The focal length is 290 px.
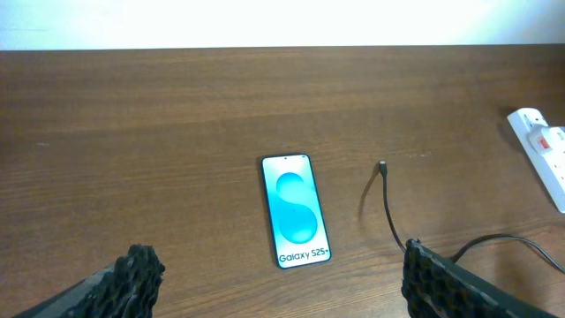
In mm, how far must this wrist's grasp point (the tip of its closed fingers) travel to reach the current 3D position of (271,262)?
300

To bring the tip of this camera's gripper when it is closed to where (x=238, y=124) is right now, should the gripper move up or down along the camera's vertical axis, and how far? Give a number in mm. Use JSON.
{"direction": "up", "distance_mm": 90}

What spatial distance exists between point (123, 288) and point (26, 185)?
39.4 cm

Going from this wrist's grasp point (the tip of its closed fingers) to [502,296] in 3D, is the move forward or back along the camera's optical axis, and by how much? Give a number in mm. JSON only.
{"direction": "back", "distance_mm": 34}

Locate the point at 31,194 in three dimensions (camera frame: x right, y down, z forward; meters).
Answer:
(-0.313, 0.044, 0.353)

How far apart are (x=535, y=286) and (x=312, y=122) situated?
0.431m

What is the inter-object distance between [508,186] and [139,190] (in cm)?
61.2

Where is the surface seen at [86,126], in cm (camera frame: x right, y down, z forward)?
(-27.8, -4.7, 40.1)

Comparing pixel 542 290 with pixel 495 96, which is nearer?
pixel 542 290

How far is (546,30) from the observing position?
671 mm

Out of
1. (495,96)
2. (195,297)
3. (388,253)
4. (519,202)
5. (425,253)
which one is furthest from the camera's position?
(495,96)

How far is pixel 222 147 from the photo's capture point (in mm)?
431

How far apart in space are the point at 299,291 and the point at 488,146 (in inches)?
17.85

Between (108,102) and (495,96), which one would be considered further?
(495,96)

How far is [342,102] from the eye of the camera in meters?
0.512

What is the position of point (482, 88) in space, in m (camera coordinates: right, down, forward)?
(0.426, -0.152, 0.607)

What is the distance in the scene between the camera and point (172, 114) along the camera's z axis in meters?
0.436

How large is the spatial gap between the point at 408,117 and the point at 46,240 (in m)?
0.575

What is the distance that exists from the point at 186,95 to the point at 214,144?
0.096 meters

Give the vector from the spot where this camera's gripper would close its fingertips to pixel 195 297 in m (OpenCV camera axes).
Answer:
(-0.105, 0.132, 0.248)

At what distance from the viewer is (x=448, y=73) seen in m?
0.604

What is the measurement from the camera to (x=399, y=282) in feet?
1.314

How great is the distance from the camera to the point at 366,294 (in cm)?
38.5

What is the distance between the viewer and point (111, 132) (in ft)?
1.329

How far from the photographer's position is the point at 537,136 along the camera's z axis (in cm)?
52.2

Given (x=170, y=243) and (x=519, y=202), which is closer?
(x=170, y=243)

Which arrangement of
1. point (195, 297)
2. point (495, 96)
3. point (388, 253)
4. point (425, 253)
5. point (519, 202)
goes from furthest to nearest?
point (495, 96)
point (519, 202)
point (388, 253)
point (195, 297)
point (425, 253)
